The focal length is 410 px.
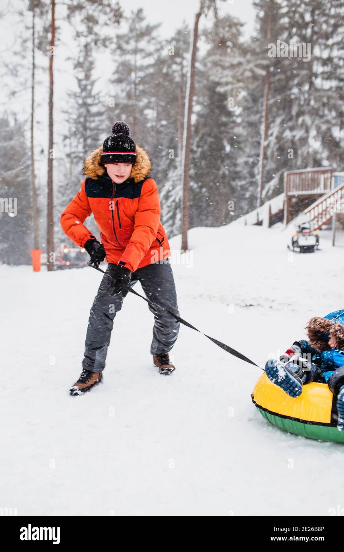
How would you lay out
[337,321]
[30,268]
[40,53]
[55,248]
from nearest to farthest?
[337,321], [40,53], [30,268], [55,248]

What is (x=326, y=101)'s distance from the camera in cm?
1912

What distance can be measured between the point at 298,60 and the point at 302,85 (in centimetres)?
118

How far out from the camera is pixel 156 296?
376 centimetres

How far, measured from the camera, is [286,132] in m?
20.9

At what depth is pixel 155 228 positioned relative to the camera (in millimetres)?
3480

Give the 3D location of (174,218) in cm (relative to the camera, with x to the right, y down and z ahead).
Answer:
(20, -382, 2727)

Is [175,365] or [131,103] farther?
[131,103]

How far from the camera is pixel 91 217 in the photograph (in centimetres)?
3722

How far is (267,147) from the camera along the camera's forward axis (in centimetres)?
2225

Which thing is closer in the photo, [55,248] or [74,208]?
[74,208]

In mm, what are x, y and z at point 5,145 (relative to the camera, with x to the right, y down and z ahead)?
(-10171, -7989, 25000)

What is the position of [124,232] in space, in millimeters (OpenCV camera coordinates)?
(-426, -390, 3643)

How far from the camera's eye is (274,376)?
2.60 metres

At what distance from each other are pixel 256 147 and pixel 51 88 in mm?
15966

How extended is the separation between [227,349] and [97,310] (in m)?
1.22

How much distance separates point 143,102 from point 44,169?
991 centimetres

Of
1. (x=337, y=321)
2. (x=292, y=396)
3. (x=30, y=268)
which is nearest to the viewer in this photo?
(x=292, y=396)

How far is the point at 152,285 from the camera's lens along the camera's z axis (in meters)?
3.77

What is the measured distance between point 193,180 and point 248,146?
174 inches

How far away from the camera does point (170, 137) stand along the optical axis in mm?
28141

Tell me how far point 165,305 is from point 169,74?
2662cm

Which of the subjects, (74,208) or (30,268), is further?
(30,268)
